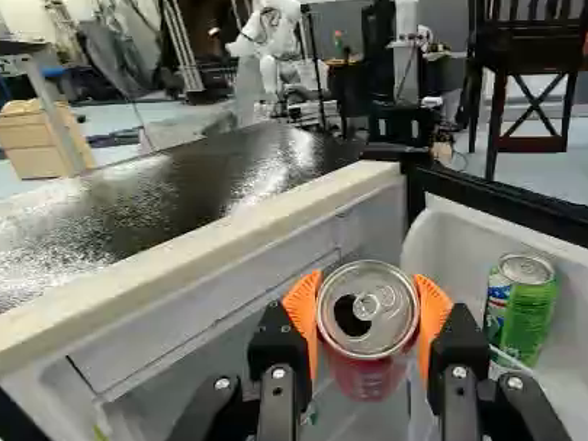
Of the spot at pixel 472,202 and the red can at pixel 369,369, the shallower in depth is the red can at pixel 369,369.
The spot at pixel 343,182 lies at roughly 40.8 centimetres from the camera.
From where the picture was taken, the spot at pixel 500,341 is about 31.3 centimetres away.
The spot at pixel 147,79 sits 751.3 centimetres from the camera.
The Euclidean distance from the spot at pixel 472,202 to the red can at pixel 369,369 measures 26.8 centimetres.
The 3D distance between the spot at pixel 453,26 and the spot at pixel 121,18 comes to 643.7 centimetres.
Looking through the camera, the spot at pixel 453,26 is about 291.1 centimetres away.
